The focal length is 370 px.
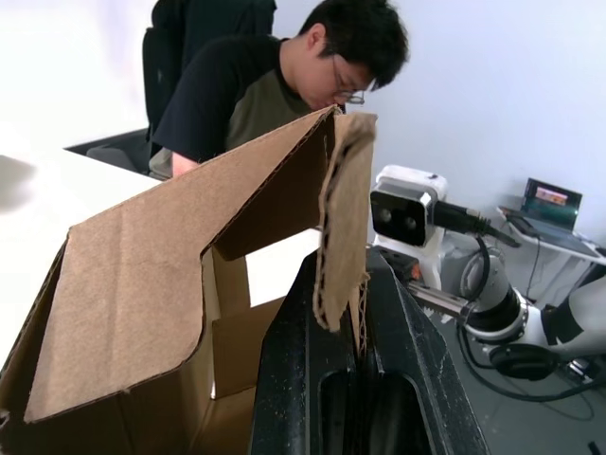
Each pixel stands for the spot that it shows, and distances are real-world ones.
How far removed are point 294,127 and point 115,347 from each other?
0.054m

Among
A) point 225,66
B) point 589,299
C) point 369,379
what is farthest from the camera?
point 225,66

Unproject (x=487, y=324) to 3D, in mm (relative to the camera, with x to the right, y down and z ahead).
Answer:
(177, 97, 357)

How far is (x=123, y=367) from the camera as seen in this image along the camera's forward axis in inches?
2.57

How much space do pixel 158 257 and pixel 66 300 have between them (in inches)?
1.02

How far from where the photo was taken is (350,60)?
2.628 feet

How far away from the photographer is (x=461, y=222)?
22.5cm

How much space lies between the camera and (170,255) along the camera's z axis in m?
0.074

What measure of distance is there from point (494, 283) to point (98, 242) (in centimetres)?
32.9

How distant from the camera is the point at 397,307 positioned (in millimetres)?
68

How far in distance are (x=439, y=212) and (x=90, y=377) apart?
0.207m

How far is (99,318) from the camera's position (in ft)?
0.245

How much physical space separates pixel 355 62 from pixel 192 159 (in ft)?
1.385

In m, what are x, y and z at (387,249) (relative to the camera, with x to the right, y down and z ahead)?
(0.058, 0.017, 0.257)

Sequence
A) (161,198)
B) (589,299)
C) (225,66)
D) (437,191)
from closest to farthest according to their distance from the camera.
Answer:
(161,198)
(437,191)
(589,299)
(225,66)

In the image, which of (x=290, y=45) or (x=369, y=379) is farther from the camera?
(x=290, y=45)

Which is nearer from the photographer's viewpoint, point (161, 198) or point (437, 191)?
point (161, 198)

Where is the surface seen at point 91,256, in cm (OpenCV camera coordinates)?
(-5.0, 0.8, 8.8)

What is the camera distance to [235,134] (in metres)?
0.880

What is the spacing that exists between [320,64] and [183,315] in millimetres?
845

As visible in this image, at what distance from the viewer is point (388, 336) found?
0.063 m

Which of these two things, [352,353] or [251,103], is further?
[251,103]

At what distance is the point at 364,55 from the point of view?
0.793 m
